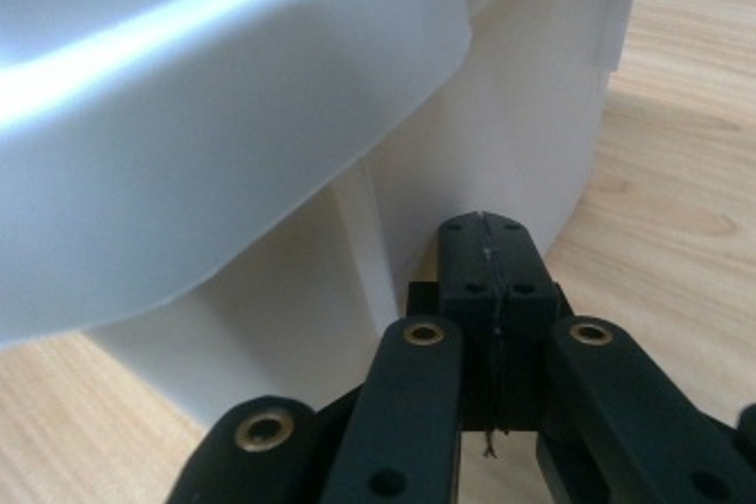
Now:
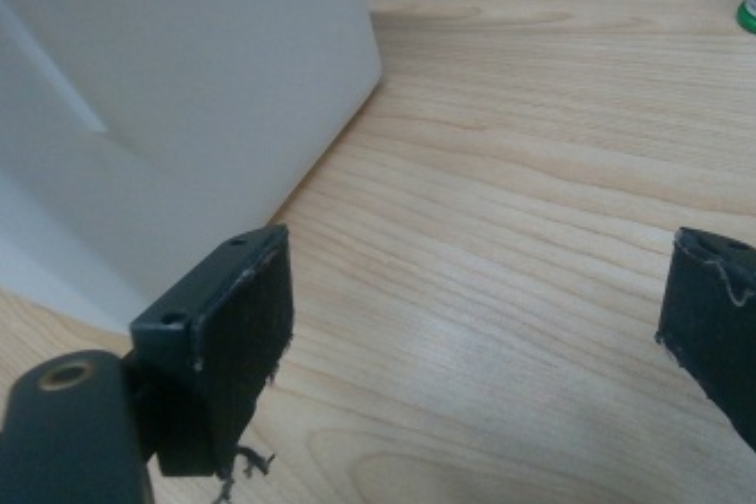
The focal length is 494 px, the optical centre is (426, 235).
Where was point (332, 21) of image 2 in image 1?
hidden
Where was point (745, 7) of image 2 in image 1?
out of view
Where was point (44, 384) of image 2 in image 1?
on the gripper
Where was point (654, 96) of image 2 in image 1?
out of view
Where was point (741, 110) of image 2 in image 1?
out of view
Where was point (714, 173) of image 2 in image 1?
out of view
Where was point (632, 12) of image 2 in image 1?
out of view
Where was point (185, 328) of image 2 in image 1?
on the gripper
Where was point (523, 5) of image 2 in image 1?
out of view
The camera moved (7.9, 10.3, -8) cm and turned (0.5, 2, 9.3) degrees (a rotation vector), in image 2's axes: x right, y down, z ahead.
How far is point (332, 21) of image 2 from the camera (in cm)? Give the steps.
Same point in image 1: hidden, so can't triangulate
Depth ≈ 18.7 cm
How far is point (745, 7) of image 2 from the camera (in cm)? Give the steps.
Same point in image 1: out of view, so can't triangulate
Depth ≈ 21.0 cm
